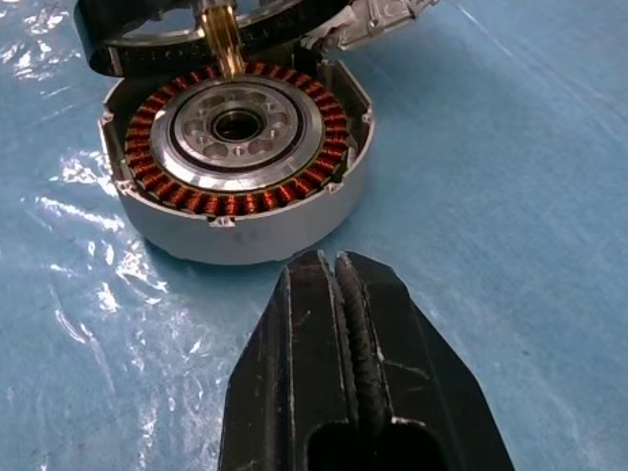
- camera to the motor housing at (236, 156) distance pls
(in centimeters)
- About 17.3 cm
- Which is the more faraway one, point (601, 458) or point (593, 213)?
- Point (593, 213)
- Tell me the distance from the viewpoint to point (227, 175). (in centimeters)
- About 17.0 cm
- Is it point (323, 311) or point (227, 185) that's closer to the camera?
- Point (323, 311)
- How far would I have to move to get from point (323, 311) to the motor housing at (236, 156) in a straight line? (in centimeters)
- About 10.6 cm
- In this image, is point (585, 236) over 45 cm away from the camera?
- No
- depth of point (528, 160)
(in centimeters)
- About 21.8 cm
